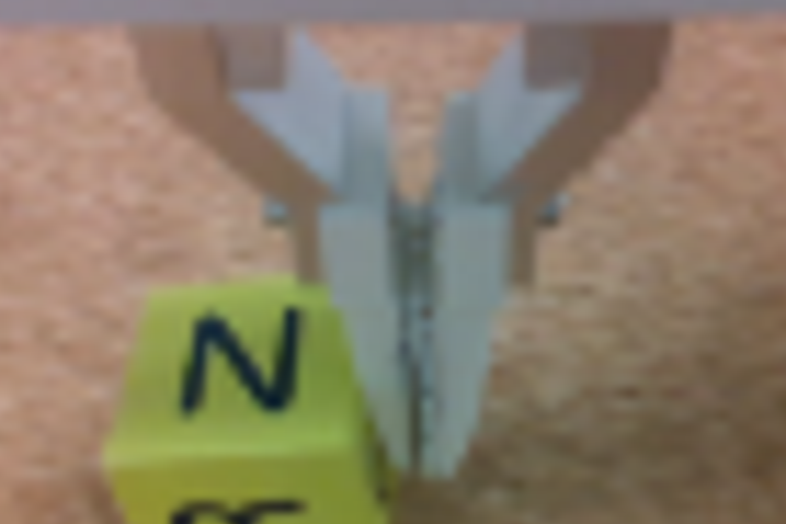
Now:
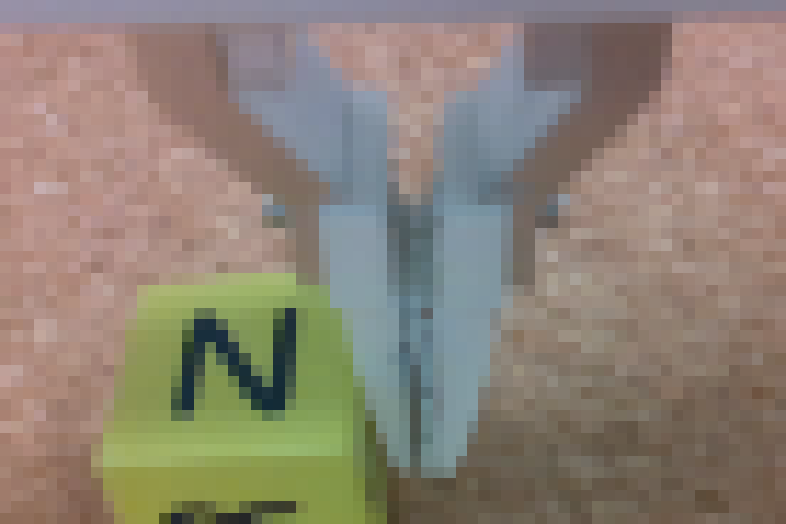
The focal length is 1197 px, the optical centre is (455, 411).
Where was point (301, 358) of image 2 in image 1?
moved
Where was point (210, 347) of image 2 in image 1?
moved
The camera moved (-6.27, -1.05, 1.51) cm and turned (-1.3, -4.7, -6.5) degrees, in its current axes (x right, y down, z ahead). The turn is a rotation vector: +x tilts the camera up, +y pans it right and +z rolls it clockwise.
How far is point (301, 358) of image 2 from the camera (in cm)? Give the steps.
Same point in image 1: it moved, so can't triangulate
Depth ≈ 18.5 cm
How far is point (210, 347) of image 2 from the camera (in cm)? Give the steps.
Same point in image 1: it moved, so can't triangulate
Depth ≈ 18.8 cm
